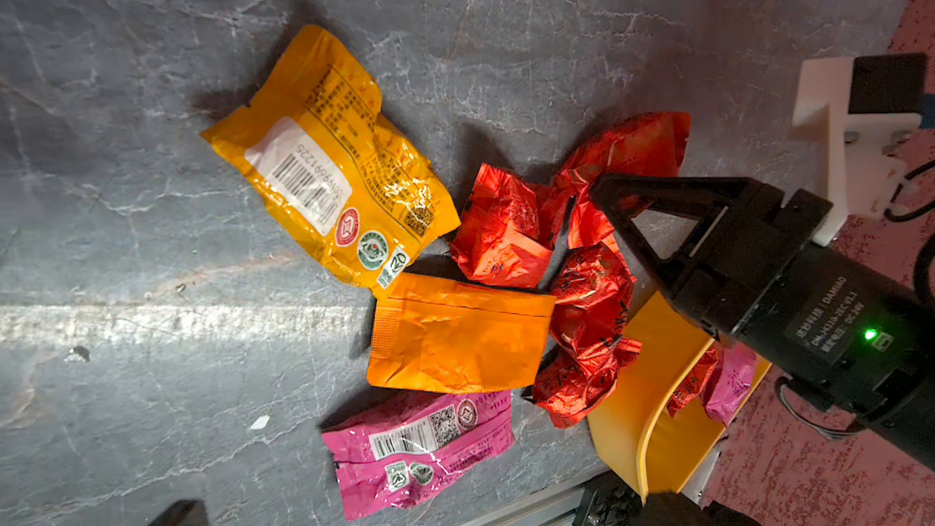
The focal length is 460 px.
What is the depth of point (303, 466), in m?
0.24
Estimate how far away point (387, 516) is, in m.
0.29
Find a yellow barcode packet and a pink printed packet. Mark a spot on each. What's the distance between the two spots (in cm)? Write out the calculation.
Yellow barcode packet: at (343, 179), depth: about 16.2 cm
Pink printed packet: at (406, 447), depth: about 23.5 cm
Offset in the image plane: about 11.9 cm
Depth offset = 23.5 - 16.2 = 7.3 cm
Distance = sqrt(offset in the image plane^2 + depth offset^2) = sqrt(11.9^2 + 7.3^2) = 14.0 cm
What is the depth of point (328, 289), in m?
0.21
